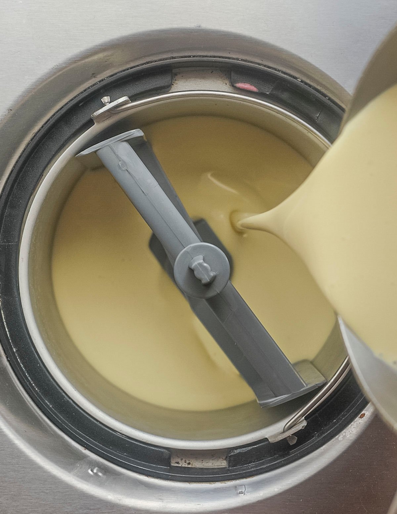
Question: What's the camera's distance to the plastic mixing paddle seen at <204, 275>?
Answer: 10.5 in.

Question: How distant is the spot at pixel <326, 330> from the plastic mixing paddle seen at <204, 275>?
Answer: 3.7 in.

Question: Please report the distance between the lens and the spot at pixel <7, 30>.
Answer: 10.8 in.

